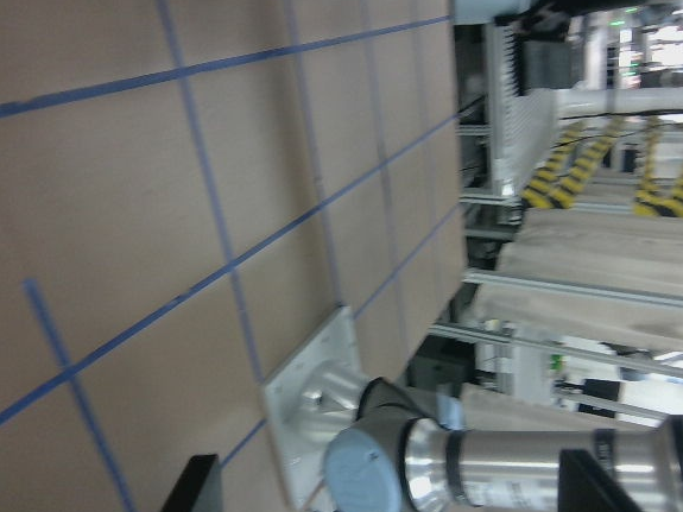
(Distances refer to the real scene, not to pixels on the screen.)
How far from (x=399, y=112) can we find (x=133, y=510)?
0.839 m

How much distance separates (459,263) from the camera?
157.9 centimetres

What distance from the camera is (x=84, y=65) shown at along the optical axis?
1.648ft

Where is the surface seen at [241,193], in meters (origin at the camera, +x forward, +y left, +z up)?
(0.712, 0.129, 0.081)

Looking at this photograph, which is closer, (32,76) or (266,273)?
(32,76)

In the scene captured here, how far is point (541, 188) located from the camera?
219.5 cm

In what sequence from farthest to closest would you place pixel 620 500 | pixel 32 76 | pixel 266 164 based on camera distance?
pixel 266 164 > pixel 32 76 > pixel 620 500

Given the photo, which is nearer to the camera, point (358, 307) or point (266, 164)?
point (266, 164)

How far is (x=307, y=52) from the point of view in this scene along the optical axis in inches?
31.74

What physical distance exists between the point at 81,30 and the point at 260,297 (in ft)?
1.303

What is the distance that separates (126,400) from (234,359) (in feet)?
0.577

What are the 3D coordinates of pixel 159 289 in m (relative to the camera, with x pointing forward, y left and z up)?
(0.608, 0.200, -0.037)

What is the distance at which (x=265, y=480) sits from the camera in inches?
32.73

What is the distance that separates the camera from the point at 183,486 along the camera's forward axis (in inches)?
4.96

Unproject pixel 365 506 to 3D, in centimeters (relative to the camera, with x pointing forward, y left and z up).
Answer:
(66.3, -2.9, -30.4)

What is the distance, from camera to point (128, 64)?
1.781ft

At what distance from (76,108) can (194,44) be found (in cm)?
17.1

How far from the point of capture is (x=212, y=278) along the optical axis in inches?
26.77

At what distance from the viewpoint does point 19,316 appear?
0.473m

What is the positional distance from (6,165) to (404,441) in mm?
501

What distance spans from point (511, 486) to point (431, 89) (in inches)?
35.74

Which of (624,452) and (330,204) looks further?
(330,204)

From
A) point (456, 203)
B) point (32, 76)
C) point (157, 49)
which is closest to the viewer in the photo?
point (32, 76)
